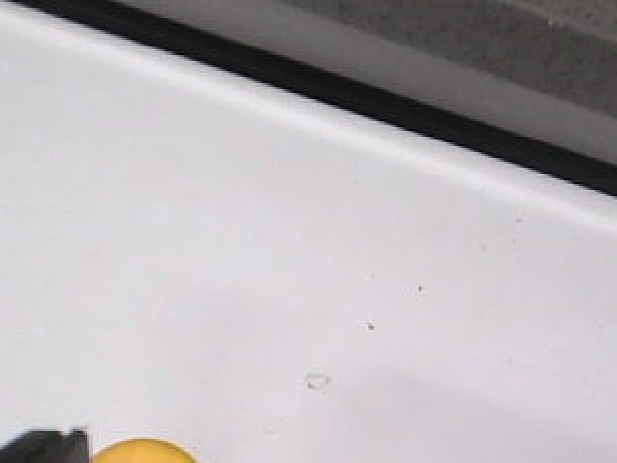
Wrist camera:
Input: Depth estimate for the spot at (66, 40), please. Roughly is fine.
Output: 0.42 m.
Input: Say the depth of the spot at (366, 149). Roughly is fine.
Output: 0.41 m.
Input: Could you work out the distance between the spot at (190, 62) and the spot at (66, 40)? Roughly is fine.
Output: 0.05 m.
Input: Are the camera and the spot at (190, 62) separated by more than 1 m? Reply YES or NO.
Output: NO.
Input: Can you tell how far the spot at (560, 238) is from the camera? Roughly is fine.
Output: 0.40 m.
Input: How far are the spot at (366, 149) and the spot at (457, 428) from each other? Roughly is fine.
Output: 0.12 m.
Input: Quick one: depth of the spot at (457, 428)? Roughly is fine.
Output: 0.35 m.
